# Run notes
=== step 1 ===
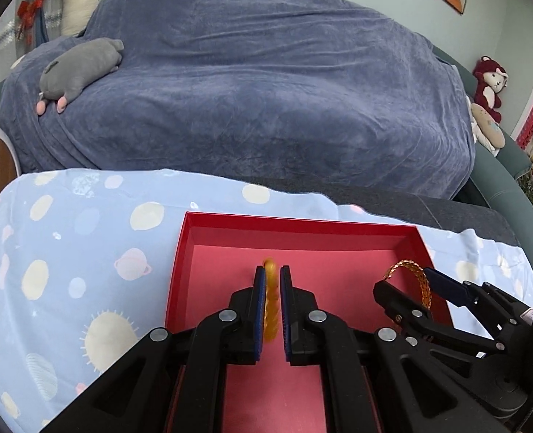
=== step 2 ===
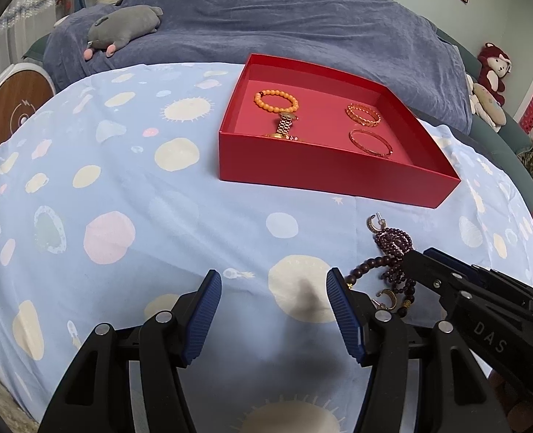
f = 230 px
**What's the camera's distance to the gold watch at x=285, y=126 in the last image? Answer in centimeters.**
23.3 cm

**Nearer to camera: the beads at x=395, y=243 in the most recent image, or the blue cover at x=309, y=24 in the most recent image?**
The beads

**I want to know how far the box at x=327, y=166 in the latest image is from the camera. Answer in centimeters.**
16.8 cm

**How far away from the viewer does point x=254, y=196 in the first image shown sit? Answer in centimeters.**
27.3 cm

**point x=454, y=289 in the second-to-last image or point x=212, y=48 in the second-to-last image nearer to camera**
Point x=454, y=289 in the second-to-last image

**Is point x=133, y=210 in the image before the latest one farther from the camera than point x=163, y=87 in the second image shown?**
No

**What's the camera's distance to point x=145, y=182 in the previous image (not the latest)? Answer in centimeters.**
26.2 cm

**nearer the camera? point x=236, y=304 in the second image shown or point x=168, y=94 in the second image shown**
Point x=236, y=304 in the second image shown

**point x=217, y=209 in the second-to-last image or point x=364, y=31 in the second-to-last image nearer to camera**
Point x=217, y=209 in the second-to-last image

